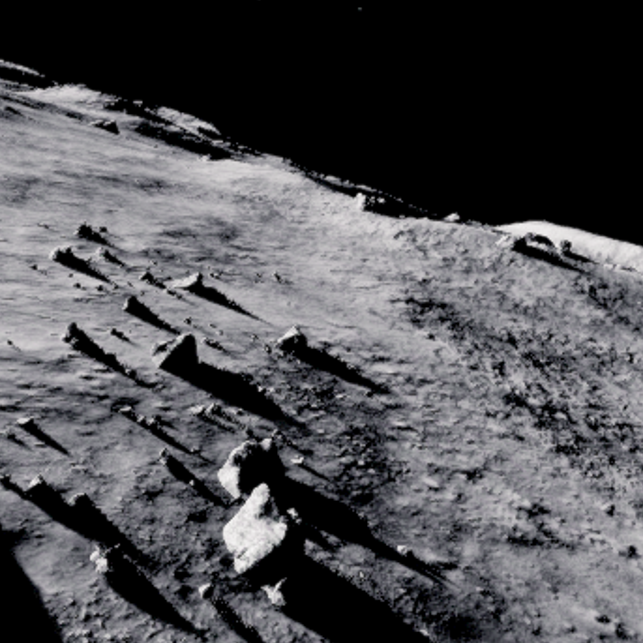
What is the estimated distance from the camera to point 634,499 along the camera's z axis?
2482 cm

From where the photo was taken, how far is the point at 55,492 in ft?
31.8

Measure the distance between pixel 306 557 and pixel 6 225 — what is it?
26.8 metres

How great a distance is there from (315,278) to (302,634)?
38.3 metres

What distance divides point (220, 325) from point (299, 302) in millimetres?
11158

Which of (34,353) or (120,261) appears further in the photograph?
(120,261)

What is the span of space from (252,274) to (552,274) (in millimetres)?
50174

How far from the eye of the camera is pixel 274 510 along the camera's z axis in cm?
1112

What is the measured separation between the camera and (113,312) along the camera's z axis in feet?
73.8

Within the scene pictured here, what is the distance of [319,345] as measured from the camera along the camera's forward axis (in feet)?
95.4

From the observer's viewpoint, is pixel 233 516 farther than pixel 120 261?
No

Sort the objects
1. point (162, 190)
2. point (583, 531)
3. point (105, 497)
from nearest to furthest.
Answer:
1. point (105, 497)
2. point (583, 531)
3. point (162, 190)

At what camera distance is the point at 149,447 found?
532 inches

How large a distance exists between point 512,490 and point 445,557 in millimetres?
7024

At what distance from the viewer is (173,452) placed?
13828 mm

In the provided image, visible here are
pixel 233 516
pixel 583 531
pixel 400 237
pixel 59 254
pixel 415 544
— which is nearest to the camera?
pixel 233 516

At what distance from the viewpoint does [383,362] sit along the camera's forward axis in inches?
1199

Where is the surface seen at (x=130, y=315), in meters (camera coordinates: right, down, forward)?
(-7.60, -0.23, 22.85)

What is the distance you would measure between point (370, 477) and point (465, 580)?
3.90m

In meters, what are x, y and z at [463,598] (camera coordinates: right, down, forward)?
(2.68, 5.45, 13.32)

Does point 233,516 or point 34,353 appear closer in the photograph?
point 233,516

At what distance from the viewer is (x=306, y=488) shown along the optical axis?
49.3 ft

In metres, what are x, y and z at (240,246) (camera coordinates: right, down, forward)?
(-6.98, -6.38, 49.66)
